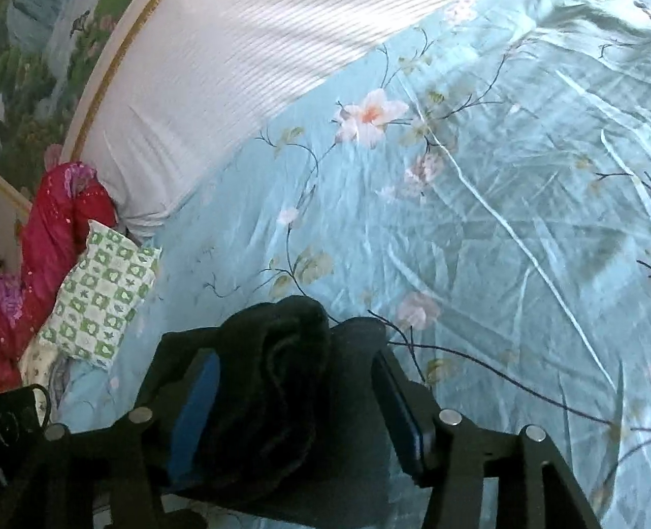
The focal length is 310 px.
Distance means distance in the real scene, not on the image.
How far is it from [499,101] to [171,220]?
75.7cm

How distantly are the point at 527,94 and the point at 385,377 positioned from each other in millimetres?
269

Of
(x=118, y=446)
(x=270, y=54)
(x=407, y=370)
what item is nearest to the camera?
(x=118, y=446)

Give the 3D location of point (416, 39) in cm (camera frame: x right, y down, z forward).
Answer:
(14.4, -33.1, 36.3)

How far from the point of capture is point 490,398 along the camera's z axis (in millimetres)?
125

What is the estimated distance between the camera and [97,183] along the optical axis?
2.103 ft

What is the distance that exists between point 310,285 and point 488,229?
0.162 metres

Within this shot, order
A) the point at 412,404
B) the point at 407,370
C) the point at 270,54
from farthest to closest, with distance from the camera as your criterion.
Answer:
the point at 270,54, the point at 407,370, the point at 412,404

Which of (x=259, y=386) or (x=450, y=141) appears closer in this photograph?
(x=259, y=386)

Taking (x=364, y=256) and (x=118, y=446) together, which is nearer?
(x=118, y=446)

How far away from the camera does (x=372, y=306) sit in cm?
22.4

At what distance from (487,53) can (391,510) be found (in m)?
0.434

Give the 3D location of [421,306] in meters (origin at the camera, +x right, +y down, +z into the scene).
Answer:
(0.062, 0.026, 0.193)

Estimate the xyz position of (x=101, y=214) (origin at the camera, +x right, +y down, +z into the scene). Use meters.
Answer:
(-0.584, -0.139, 0.665)

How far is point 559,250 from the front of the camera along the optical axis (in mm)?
135

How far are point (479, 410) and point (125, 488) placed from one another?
0.145 metres

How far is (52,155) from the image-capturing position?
83.0 cm

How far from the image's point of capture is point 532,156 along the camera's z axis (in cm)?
17.9

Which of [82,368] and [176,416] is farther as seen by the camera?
[82,368]

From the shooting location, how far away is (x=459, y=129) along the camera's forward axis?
0.256 meters

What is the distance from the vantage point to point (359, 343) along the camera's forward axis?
17.2 cm

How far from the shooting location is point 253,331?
0.527 feet

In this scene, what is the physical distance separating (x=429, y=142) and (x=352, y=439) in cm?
27.1
